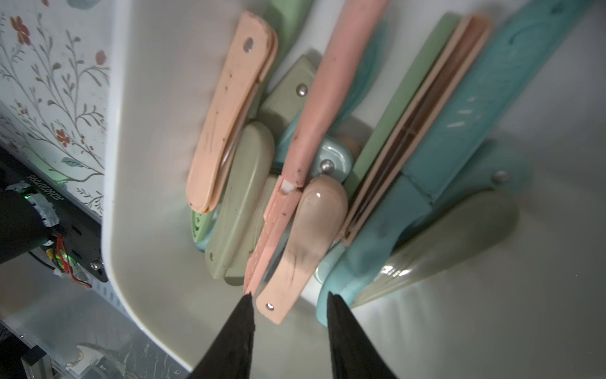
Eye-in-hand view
[INFO] distance between the pink strip at (272, 229) and the knife at (297, 242): 17 millimeters
[INFO] farther from viewpoint pixel (313, 61) vs pixel (349, 328): Pixel (313, 61)
[INFO] camera range to the knife at (297, 242): 108 millimeters
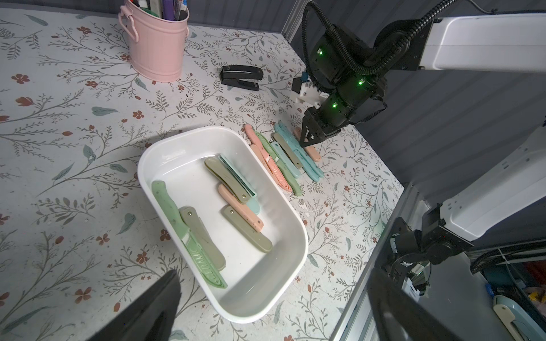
[INFO] distance between the pink folding fruit knife at (313, 153) and the white storage box at (182, 165): 307 millimeters
[INFO] farther from viewpoint the white storage box at (182, 165) vs pixel (426, 233): Pixel (426, 233)
[INFO] camera range to the pink folding fruit knife at (313, 153): 491 millimeters
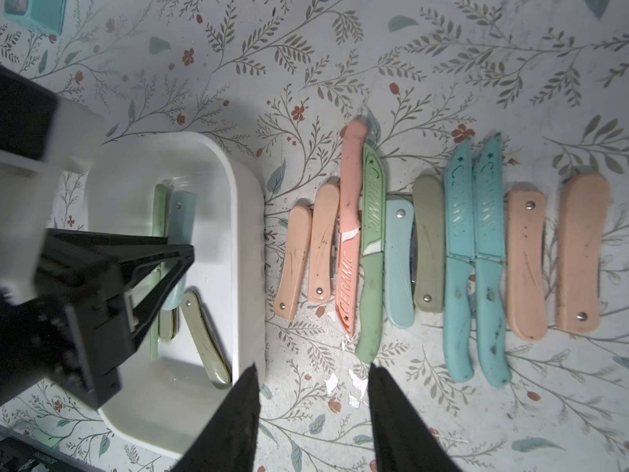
[INFO] distance between the worktop at (483, 61) and pixel (185, 128): 281 millimeters
[INFO] farther from viewpoint pixel (21, 38) vs pixel (587, 298): Pixel (21, 38)
[INFO] camera range to the worktop at (483, 61): 194 millimeters
